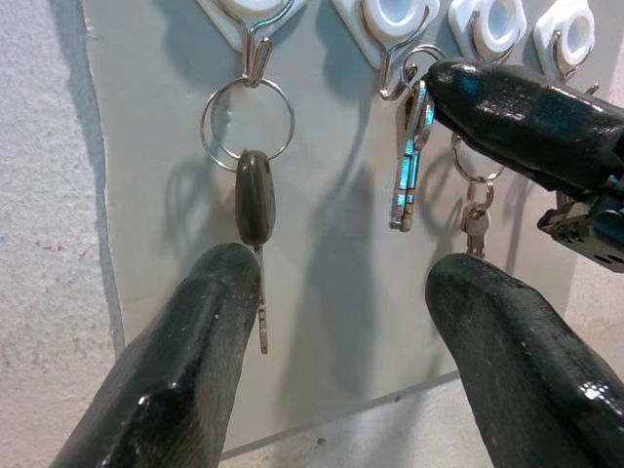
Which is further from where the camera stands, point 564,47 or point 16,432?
point 564,47

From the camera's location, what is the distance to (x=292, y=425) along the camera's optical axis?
20.8 centimetres

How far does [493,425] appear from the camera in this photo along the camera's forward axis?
74 millimetres

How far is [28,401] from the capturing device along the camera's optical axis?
150 millimetres

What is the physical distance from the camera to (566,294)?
0.972 ft

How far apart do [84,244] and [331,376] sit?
13.3cm

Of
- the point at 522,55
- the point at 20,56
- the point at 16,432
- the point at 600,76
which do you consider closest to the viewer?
the point at 20,56

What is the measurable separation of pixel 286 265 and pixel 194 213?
4.7cm

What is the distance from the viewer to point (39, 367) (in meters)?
0.15

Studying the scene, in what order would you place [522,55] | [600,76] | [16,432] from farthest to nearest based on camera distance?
[600,76] → [522,55] → [16,432]

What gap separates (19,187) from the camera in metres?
0.13

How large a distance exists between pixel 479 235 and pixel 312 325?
0.336ft

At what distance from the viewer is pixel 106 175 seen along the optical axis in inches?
5.49

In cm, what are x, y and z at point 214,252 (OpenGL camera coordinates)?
(-2.5, -0.4, -9.6)

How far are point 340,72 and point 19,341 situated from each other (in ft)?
0.53

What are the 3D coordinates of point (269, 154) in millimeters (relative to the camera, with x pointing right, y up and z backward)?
(-19, 33, -160)

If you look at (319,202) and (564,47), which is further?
(564,47)

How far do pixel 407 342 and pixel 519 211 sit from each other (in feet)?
0.34

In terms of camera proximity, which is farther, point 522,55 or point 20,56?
point 522,55

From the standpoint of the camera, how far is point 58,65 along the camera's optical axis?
127 millimetres

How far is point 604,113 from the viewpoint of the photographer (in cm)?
13.1

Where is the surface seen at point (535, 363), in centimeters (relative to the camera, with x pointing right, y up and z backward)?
(3.4, -2.0, -6.2)

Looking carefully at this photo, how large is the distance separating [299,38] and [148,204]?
86mm
